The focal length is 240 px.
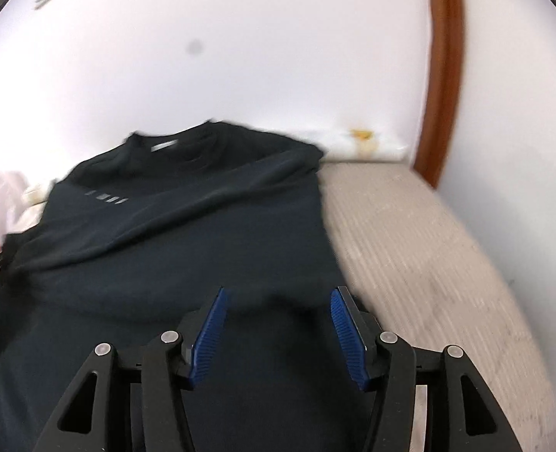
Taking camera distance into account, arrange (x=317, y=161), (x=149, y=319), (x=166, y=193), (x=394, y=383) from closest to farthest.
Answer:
(x=394, y=383), (x=149, y=319), (x=166, y=193), (x=317, y=161)

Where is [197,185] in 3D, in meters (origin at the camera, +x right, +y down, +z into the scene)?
(-0.108, -0.054, 0.305)

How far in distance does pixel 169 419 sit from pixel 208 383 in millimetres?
109

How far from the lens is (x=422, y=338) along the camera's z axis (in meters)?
0.164

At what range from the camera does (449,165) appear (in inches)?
15.22

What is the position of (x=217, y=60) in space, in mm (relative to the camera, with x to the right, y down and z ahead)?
(-98, -268, 307)

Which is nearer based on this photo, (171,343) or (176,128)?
(171,343)

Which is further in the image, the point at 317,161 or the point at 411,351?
the point at 317,161

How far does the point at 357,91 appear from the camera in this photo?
364 millimetres

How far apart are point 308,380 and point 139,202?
0.923 feet

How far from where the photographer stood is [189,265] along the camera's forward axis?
0.199m

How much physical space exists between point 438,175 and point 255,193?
414mm

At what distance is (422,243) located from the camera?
246mm

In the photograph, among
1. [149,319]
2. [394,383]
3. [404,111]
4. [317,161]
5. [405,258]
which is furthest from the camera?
[404,111]

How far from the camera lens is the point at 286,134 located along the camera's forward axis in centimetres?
36.9

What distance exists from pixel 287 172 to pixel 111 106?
1.155 ft

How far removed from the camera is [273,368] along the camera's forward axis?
0.140 m

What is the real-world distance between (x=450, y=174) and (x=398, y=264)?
32.1 centimetres

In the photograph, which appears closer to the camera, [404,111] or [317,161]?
[317,161]

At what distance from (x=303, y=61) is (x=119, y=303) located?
0.415m

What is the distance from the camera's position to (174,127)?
370 mm

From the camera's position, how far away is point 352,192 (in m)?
0.318

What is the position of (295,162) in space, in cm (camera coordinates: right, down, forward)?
(2.5, -8.9, 32.3)
